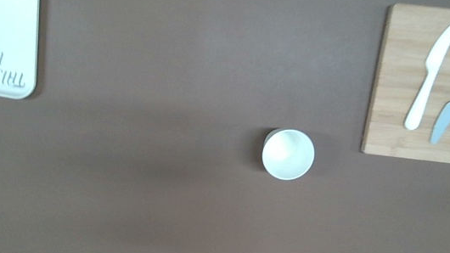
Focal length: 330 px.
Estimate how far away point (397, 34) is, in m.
0.513
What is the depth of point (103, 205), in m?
0.601
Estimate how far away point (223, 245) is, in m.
0.612
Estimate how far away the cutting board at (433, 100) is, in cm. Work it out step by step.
Real size ≈ 24.0 cm
Opposite edges: (427, 159), (443, 8)
Size in pixels = √((443 − 427)² + (159 − 8)²) = 152 px
Depth = focal length × real size / size in pixels = 330 × 24.0 / 152 = 52.1 cm
